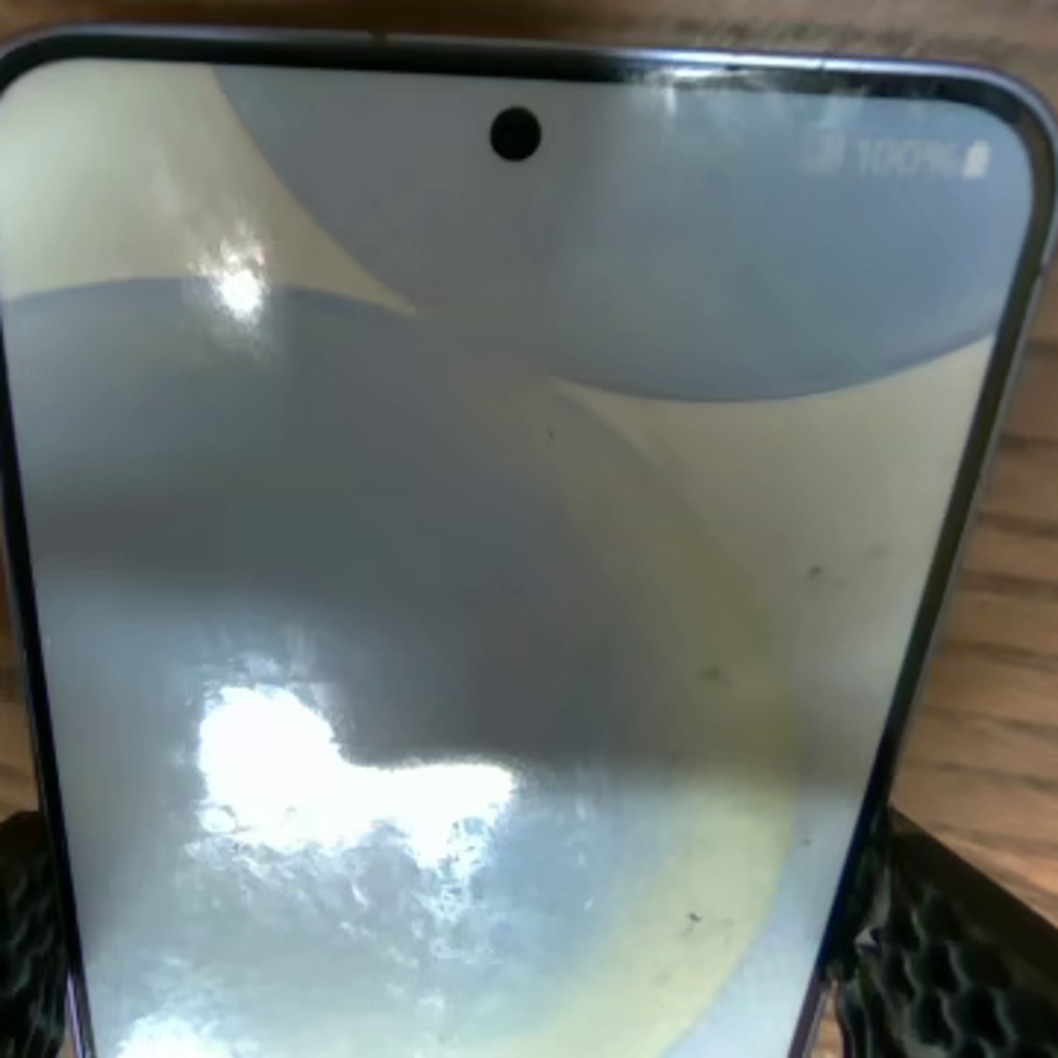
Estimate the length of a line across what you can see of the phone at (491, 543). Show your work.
Physical span ≈ 7.6 cm
Endpoints: (7, 543), (959, 543)
Span in the image = 959 - 7 = 952 px
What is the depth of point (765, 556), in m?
0.076
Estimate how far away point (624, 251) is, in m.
0.067
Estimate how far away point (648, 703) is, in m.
0.081
